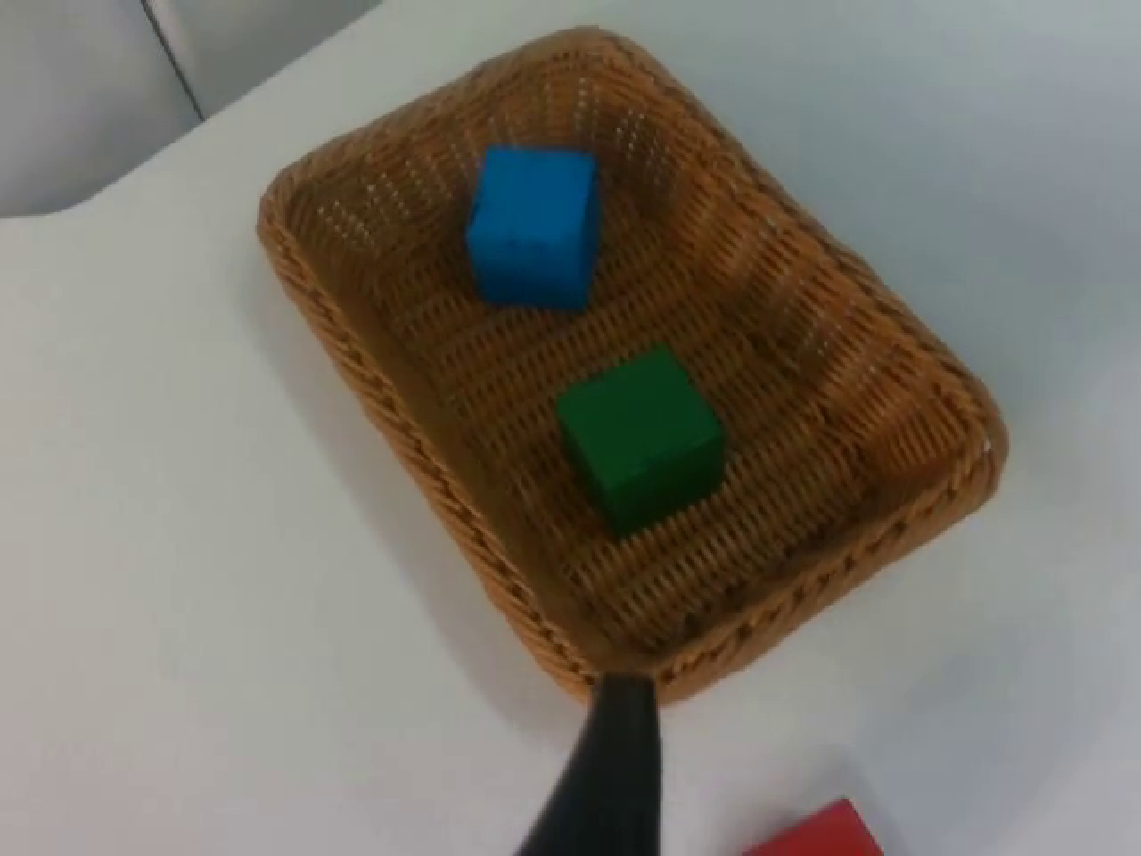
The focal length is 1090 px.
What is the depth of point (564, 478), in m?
0.466
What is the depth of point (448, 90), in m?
0.503
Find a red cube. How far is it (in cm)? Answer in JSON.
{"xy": [833, 830], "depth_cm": 35.9}
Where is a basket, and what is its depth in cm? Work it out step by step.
Position in the image: (869, 441)
Edge pixels: (419, 482), (811, 216)
Size in the image = √((811 − 419)² + (482 − 216)²) = 474 px
Physical size ≈ 19.6 cm
Depth = focal length × physical size ÷ size in the image = 1090 × 19.6 ÷ 474 = 45.1 cm
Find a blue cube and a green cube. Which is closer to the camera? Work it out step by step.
Blue cube: at (532, 227), depth ≈ 46.6 cm
Green cube: at (644, 437), depth ≈ 41.5 cm
Comparison: 41.5 < 46.6
Answer: green cube
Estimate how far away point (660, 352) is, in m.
0.432
